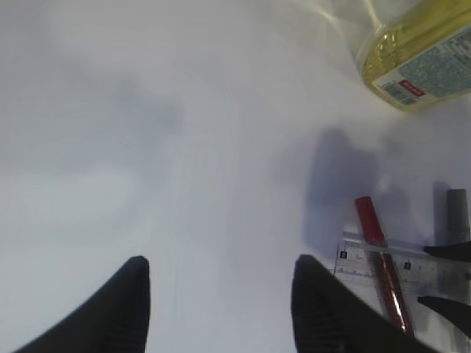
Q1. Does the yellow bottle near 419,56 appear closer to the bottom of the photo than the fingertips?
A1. No.

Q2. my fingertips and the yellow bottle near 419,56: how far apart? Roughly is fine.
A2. Approximately 20 centimetres.

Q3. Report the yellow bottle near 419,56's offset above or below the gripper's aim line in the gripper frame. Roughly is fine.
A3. Up 6 centimetres.

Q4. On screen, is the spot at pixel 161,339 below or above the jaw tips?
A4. Below.

